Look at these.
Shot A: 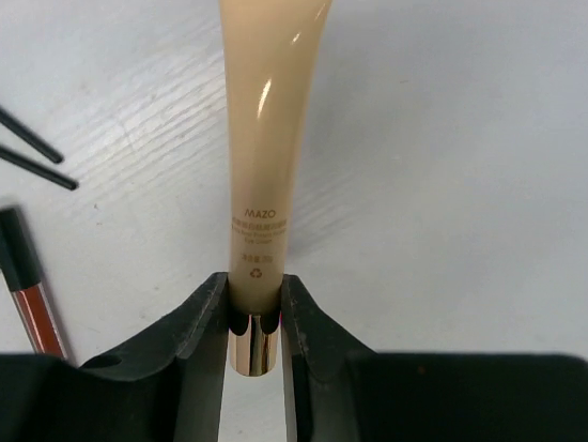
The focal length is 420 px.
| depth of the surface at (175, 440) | 6.8 centimetres |
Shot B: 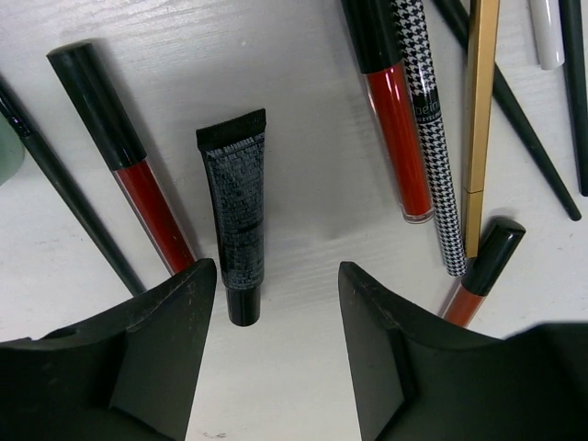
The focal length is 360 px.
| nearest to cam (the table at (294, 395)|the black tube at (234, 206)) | the black tube |
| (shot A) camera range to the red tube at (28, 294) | 18.9 centimetres |
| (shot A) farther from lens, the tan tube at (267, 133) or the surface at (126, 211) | the surface at (126, 211) |
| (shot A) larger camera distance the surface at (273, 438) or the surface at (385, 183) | the surface at (273, 438) |
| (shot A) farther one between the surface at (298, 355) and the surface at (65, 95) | the surface at (65, 95) |
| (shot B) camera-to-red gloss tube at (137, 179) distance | 12.6 centimetres |
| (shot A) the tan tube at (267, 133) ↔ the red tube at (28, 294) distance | 15.2 centimetres |
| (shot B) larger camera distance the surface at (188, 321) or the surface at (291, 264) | the surface at (291, 264) |
